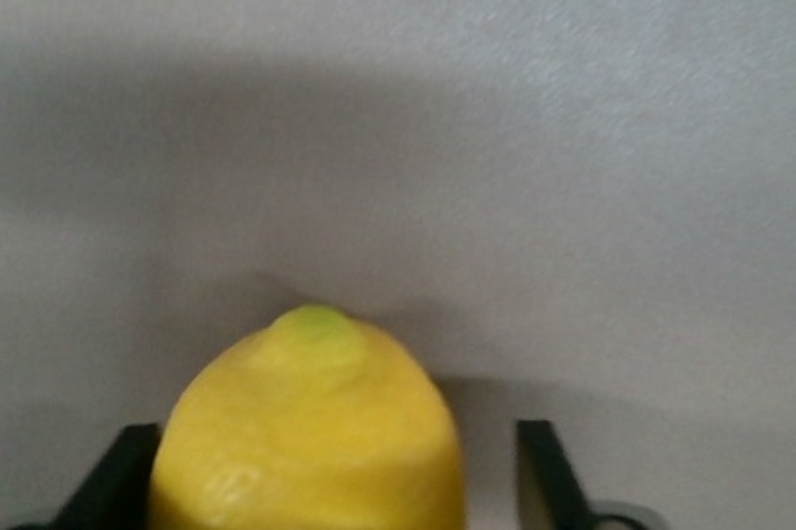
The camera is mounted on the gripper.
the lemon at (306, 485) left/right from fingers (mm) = left 3
